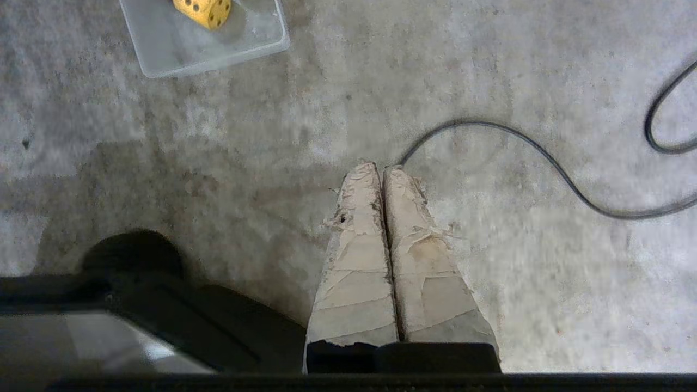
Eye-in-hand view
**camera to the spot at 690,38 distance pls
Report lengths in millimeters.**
Roughly 461 millimeters from the viewpoint.

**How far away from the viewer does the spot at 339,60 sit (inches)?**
The spot at 339,60 sits about 18.8 inches away.

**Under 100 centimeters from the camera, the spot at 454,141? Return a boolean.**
true

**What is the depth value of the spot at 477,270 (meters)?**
The spot at 477,270 sits about 0.546 meters away.

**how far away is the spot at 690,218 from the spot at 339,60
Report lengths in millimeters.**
Approximately 583 millimeters.

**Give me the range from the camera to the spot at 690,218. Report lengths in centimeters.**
The camera is 52.5 centimeters from the spot at 690,218.

